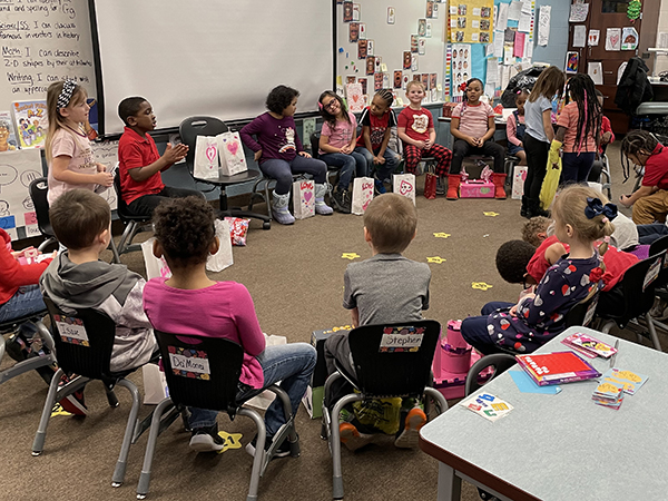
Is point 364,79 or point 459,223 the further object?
point 364,79

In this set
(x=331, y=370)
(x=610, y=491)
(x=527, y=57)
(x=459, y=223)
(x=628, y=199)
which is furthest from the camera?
(x=527, y=57)

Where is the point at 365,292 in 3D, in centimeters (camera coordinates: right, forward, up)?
(10, 209, -13)

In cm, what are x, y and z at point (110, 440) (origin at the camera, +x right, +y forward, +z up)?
(-80, 240, -68)

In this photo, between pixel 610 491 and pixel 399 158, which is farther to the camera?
pixel 399 158

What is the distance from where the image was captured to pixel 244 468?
2222 mm

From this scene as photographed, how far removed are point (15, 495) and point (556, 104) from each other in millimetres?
4416

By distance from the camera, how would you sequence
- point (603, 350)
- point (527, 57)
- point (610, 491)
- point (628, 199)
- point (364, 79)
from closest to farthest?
point (610, 491), point (603, 350), point (628, 199), point (364, 79), point (527, 57)

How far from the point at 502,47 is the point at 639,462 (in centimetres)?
753

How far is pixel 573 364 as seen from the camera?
1.58 meters

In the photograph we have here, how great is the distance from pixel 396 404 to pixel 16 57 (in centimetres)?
332

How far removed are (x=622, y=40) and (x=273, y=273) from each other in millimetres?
7203

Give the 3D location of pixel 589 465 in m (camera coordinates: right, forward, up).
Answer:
(0.49, 1.22, -0.41)

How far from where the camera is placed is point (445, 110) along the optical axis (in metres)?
6.75

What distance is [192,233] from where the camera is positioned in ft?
6.28

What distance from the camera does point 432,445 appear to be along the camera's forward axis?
4.28 feet

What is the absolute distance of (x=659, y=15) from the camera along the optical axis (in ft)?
28.9

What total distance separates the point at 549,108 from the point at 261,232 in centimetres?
241

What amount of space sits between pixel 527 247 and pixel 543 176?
2.56 m

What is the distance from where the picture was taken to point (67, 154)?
3569 mm

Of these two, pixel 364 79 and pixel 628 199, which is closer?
pixel 628 199

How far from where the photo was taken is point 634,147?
12.3 ft

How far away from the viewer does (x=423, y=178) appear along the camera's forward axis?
266 inches
